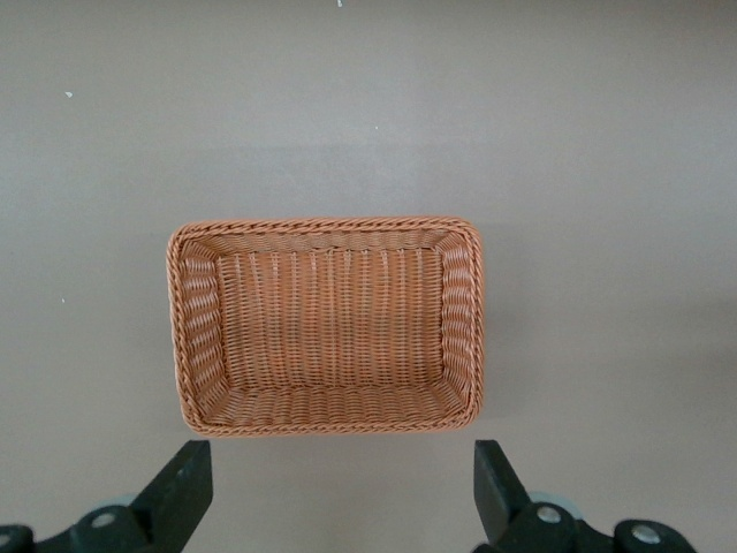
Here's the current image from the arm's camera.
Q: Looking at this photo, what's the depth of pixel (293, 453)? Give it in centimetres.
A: 57.1 centimetres
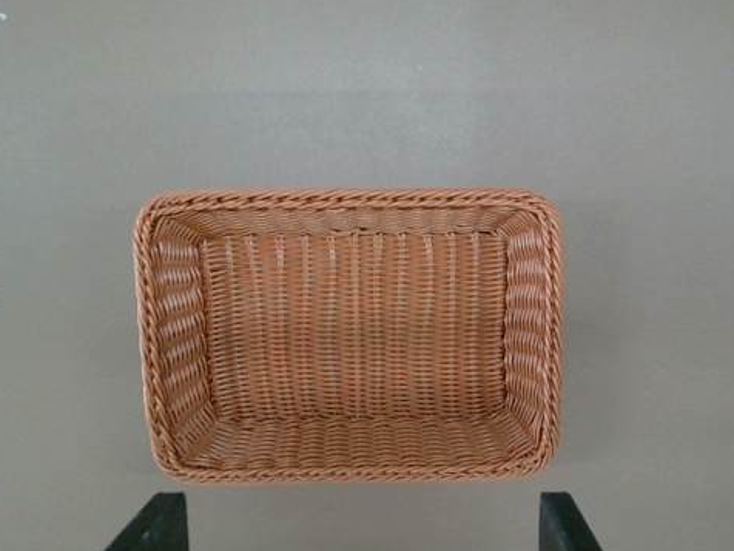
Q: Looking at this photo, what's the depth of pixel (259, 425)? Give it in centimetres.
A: 55.5 centimetres
